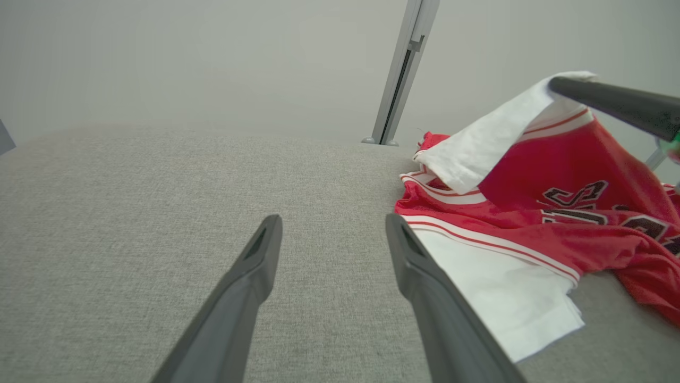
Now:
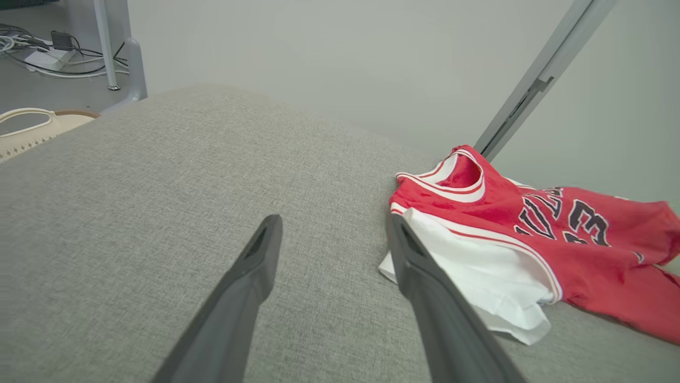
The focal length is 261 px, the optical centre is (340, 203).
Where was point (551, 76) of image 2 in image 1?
[422, 35]
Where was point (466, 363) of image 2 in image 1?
on the gripper
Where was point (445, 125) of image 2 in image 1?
[343, 104]
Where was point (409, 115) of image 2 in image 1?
[305, 102]
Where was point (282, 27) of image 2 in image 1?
[141, 41]
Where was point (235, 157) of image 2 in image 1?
[64, 202]
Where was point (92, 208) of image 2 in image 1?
out of view
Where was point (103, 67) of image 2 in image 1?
out of view
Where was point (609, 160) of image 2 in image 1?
[495, 100]
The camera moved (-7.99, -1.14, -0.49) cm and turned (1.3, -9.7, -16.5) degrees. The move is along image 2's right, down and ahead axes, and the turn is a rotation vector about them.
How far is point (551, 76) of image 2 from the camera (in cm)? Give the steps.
Match in image 1: (422, 35)
Lens distortion: too large to triangulate
Depth ≈ 55.7 cm
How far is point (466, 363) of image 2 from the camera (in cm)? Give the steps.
Match in image 1: it moves with the camera, so can't triangulate
Depth ≈ 5.3 cm
